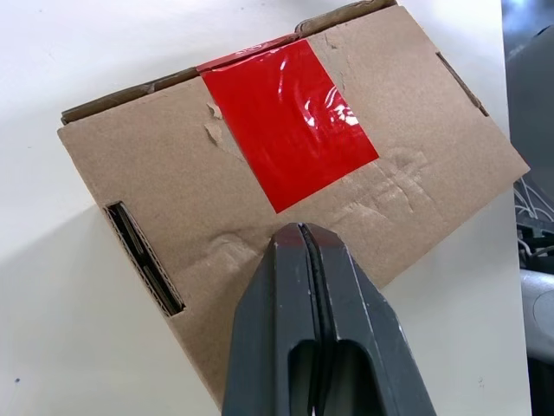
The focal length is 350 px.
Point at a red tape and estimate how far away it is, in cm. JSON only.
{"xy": [286, 120], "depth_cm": 10.7}
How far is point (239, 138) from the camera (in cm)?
10.2
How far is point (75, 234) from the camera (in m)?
0.137
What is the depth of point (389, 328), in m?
0.061
